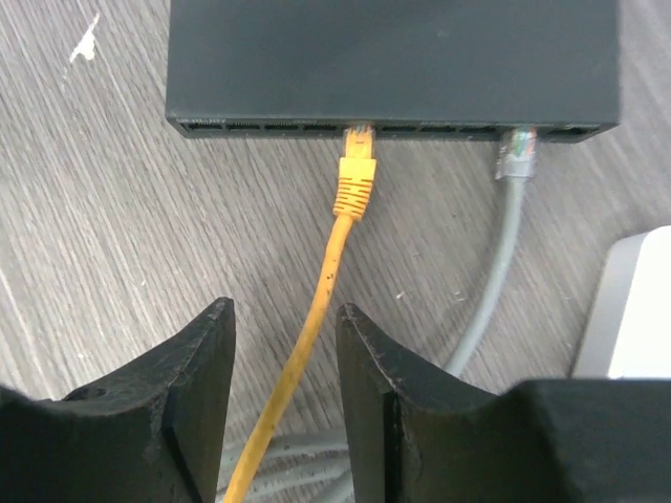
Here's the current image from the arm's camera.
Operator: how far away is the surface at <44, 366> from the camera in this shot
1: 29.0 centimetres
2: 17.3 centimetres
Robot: 2
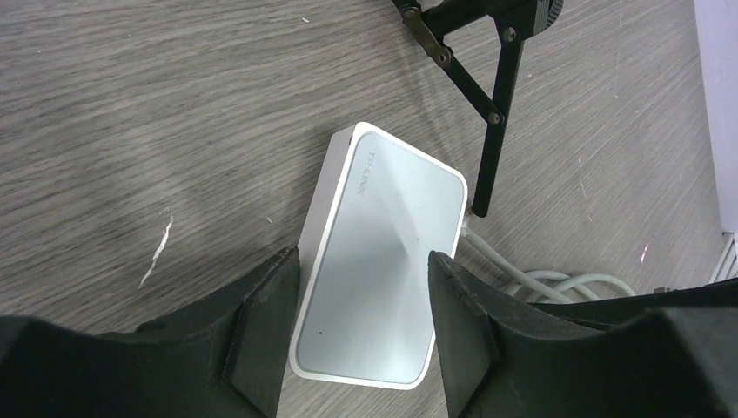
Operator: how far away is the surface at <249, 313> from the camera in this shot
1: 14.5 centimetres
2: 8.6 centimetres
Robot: 2
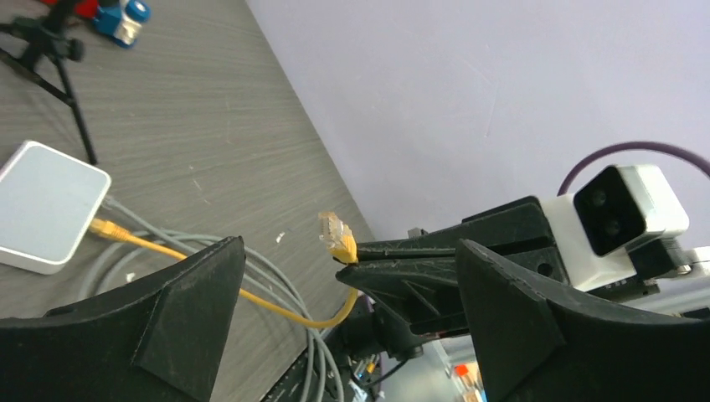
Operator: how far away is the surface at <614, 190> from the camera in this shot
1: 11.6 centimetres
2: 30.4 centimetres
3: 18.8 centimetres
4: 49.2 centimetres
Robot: 3
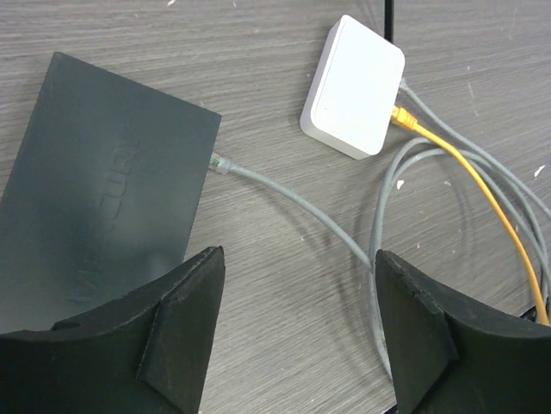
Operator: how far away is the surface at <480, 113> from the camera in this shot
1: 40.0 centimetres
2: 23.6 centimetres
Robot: 1
